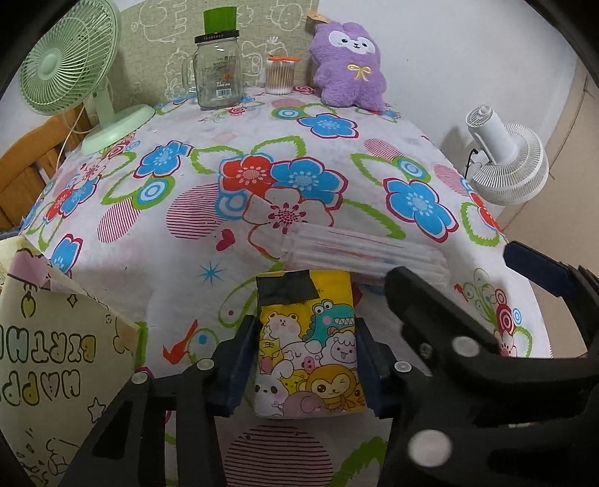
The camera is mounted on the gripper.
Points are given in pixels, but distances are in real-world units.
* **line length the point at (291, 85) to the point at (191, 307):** 433 mm
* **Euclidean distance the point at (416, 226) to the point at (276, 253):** 121 mm
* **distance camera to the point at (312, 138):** 249 mm
